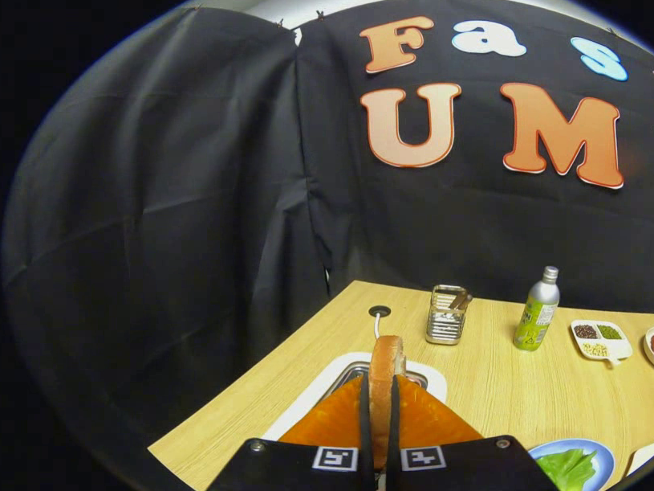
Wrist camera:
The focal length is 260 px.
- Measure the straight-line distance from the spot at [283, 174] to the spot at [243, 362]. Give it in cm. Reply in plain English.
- The vector from the spot at [283, 174] to the spot at [243, 362] has a length of 74.6 centimeters.
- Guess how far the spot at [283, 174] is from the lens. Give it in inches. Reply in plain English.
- In this image, the depth of the spot at [283, 174] is roughly 35.3 inches.
